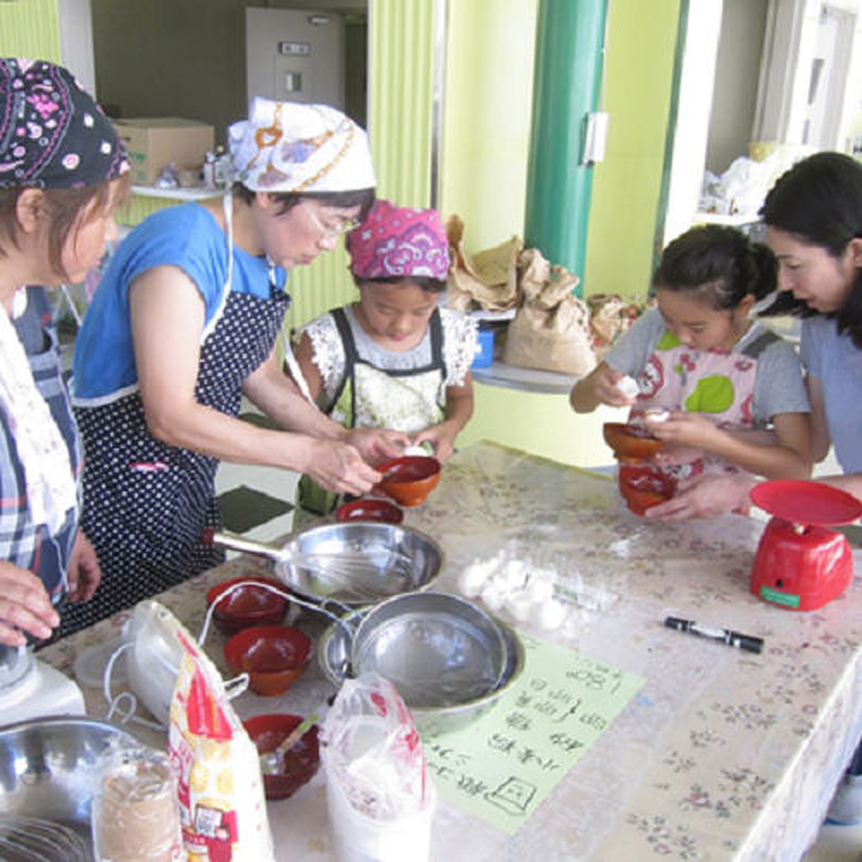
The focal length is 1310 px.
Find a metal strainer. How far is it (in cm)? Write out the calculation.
Location: (431, 649)
Edge pixels: (356, 635), (505, 662)
Apparent size = √((505 − 356)² + (662 − 635)²) = 151 px
True size ≈ 20.3 cm
Depth = focal length × true size ÷ apparent size = 1310 × 20.3 ÷ 151 = 176.1 cm
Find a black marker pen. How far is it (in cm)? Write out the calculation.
Location: (718, 635)
Edge pixels: (664, 621), (762, 647)
Apparent size = √((762 − 664)² + (647 − 621)²) = 101 px
True size ≈ 14.4 cm
Depth = focal length × true size ÷ apparent size = 1310 × 14.4 ÷ 101 = 186.8 cm
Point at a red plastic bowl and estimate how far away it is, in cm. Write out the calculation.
Location: (269, 657)
Edge pixels: (224, 657), (311, 655)
Apparent size = √((311 − 224)² + (657 − 655)²) = 87 px
True size ≈ 11.4 cm
Depth = focal length × true size ÷ apparent size = 1310 × 11.4 ÷ 87 = 171.7 cm
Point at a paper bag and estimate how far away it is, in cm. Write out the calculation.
Location: (549, 321)
Edge pixels: (535, 249), (561, 373)
Apparent size = √((561 − 535)² + (373 − 249)²) = 127 px
True size ≈ 34.5 cm
Depth = focal length × true size ÷ apparent size = 1310 × 34.5 ÷ 127 = 355.9 cm
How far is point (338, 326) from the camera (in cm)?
247.9
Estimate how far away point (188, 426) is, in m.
1.959
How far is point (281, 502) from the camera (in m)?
3.932
